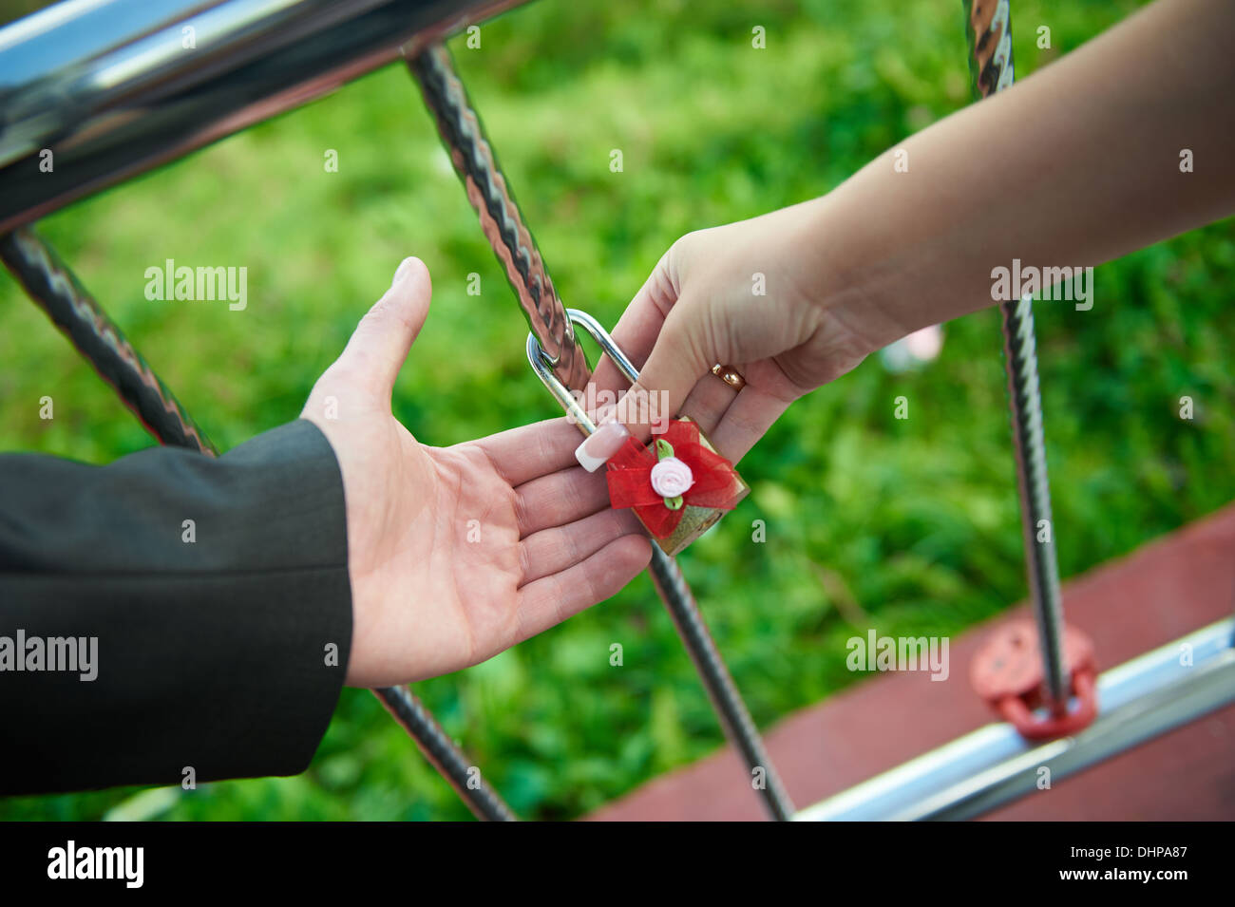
Judging by the image, how wide do you think the red ribbon bow at (696,495) is? Measure in centimeters. Just the number.
Answer:
5.0
The padlock at (688,427) — depth? Measure in centimeters. Just the number.
Answer:
46.8
Longest visible extent of the padlock at (688,427)? Measure in centimeters. Just the number.
Answer:
10.2
camera to the red ribbon bow at (696,495) distance pls
Measure in centimeters. Just the number.
Answer:
46.6
